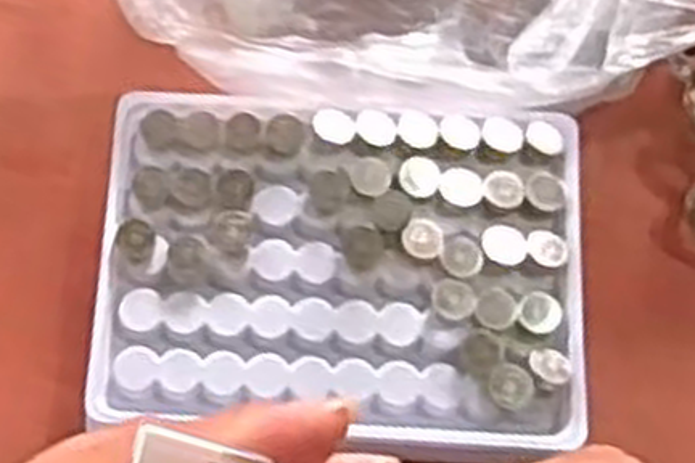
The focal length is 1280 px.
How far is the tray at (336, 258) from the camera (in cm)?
36.0
